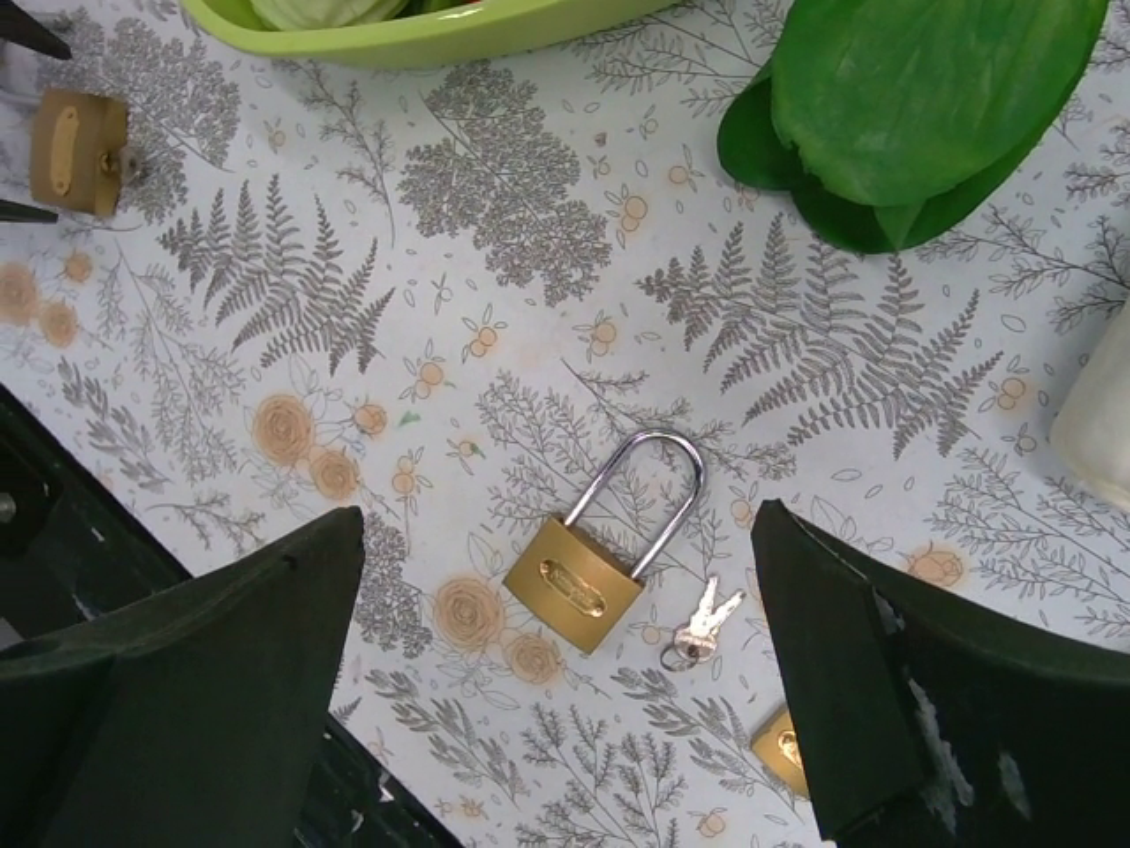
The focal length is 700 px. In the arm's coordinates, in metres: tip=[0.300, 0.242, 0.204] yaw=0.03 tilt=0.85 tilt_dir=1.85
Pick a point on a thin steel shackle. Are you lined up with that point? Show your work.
Thin steel shackle: at (641, 437)
Where the gripper would land if lowered straight down: (673, 450)
Error right in the image ≈ -0.015 m
Error up in the image ≈ 0.006 m
Image right, in the arm's axes = (cos(yaw), sin(yaw)) = (cos(0.03), sin(0.03)) = (1.000, 0.030)
Image up, in the arm's axes = (-sin(yaw), cos(yaw)) = (-0.030, 1.000)
Move = error right * image right + error up * image up = -0.015 * (1.000, 0.030) + 0.006 * (-0.030, 1.000) = (-0.015, 0.006) m
Target = tip + move = (0.300, 0.242) + (-0.015, 0.006) = (0.285, 0.248) m
Distance to move = sqrt((-0.015)^2 + 0.006^2) = 0.016 m
Lined up (within 0.02 m)? 0.016 < 0.02, so yes
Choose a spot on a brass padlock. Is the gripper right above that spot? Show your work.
Brass padlock: at (567, 578)
Where the gripper would land if lowered straight down: (673, 450)
Error right in the image ≈ -0.049 m
Error up in the image ≈ -0.062 m
Image right, in the arm's axes = (cos(yaw), sin(yaw)) = (cos(0.03), sin(0.03)) = (1.000, 0.030)
Image up, in the arm's axes = (-sin(yaw), cos(yaw)) = (-0.030, 1.000)
Move = error right * image right + error up * image up = -0.049 * (1.000, 0.030) + (-0.062) * (-0.030, 1.000) = (-0.047, -0.063) m
Target = tip + move = (0.300, 0.242) + (-0.047, -0.063) = (0.253, 0.179) m
Distance to move = sqrt((-0.047)^2 + (-0.063)^2) = 0.079 m
Lined up (within 0.02 m)? 0.079 >= 0.02, so no
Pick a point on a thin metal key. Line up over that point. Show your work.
Thin metal key: at (696, 640)
Where the gripper would land if lowered straight down: (673, 450)
Error right in the image ≈ 0.011 m
Error up in the image ≈ -0.091 m
Image right, in the arm's axes = (cos(yaw), sin(yaw)) = (cos(0.03), sin(0.03)) = (1.000, 0.030)
Image up, in the arm's axes = (-sin(yaw), cos(yaw)) = (-0.030, 1.000)
Move = error right * image right + error up * image up = 0.011 * (1.000, 0.030) + (-0.091) * (-0.030, 1.000) = (0.014, -0.091) m
Target = tip + move = (0.300, 0.242) + (0.014, -0.091) = (0.314, 0.151) m
Distance to move = sqrt(0.014^2 + (-0.091)^2) = 0.092 m
Lined up to begin with (within 0.02 m)? 0.092 >= 0.02, so no
